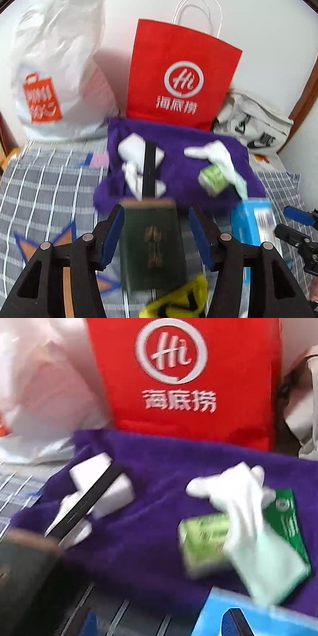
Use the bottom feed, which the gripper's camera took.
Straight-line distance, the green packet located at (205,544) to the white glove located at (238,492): 5.8 cm.
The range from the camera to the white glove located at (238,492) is 26.5 cm.
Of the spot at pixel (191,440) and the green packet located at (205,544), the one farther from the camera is the spot at pixel (191,440).
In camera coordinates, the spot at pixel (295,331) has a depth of 34.3 cm.
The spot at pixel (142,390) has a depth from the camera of 37.2 cm.
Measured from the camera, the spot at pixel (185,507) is 32.6 cm away.
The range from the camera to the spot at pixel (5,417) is 37.2 cm.
